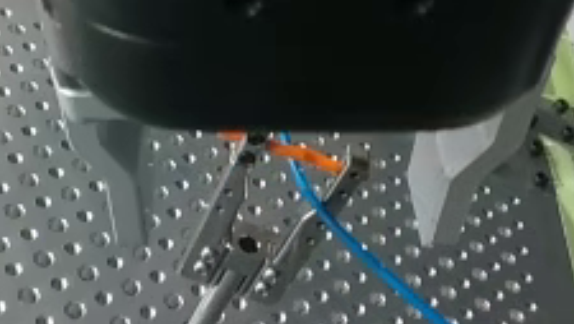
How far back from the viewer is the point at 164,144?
0.404 metres

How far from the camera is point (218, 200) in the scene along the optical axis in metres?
0.202

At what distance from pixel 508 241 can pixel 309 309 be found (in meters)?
0.150

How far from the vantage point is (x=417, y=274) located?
41.1cm

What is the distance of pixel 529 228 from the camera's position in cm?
47.3

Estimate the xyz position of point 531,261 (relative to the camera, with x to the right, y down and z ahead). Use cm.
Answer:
(13.9, 5.7, 45.3)

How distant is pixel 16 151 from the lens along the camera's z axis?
363mm

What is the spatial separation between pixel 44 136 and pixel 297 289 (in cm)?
14.5

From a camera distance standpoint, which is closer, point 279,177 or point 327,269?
point 327,269

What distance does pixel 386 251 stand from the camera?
41.3cm

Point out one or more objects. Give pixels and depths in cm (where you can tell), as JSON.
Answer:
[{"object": "fork clip", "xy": [258, 235], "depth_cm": 22.2}, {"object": "blue cable", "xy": [417, 302]}]

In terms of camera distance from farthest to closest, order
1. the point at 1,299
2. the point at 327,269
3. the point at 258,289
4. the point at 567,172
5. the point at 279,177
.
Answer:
the point at 567,172 > the point at 279,177 > the point at 327,269 > the point at 1,299 > the point at 258,289

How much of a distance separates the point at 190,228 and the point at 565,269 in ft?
0.741

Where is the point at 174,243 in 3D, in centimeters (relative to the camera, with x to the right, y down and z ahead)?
(-5.3, 3.9, 36.3)

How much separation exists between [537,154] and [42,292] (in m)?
0.345

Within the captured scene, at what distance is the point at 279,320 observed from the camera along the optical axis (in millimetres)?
361

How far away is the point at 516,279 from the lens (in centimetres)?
43.8

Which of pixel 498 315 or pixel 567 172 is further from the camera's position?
pixel 567 172
